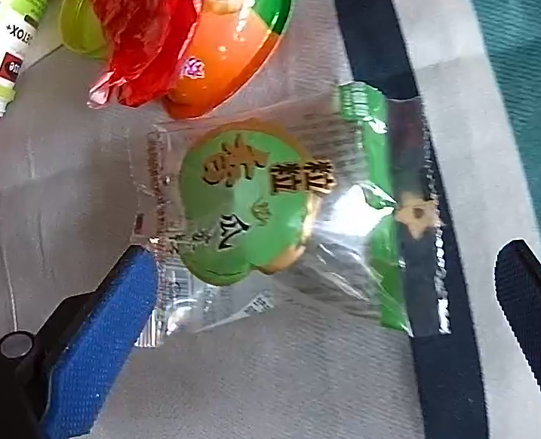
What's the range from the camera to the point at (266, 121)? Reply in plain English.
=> The camera is 14.5 cm from the point at (266, 121).
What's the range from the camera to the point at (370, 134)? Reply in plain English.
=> The camera is 13.6 cm from the point at (370, 134).
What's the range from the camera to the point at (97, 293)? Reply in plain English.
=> The camera is 9.7 cm from the point at (97, 293).
